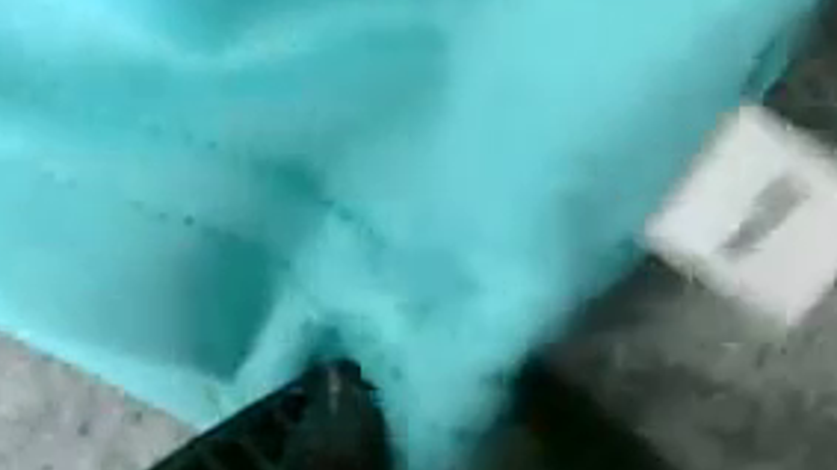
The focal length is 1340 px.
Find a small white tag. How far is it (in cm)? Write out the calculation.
Position in the image: (773, 214)
Opposite edges: (724, 294), (818, 144)
Apparent size = √((818 - 724)² + (294 - 144)²) = 177 px
Actual size ≈ 1.6 cm
Distance from the camera = focal length × actual size / apparent size = 1340 × 1.6 / 177 = 12.1 cm
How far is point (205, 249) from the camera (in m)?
0.130
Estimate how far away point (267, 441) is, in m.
0.116
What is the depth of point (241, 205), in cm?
13.0
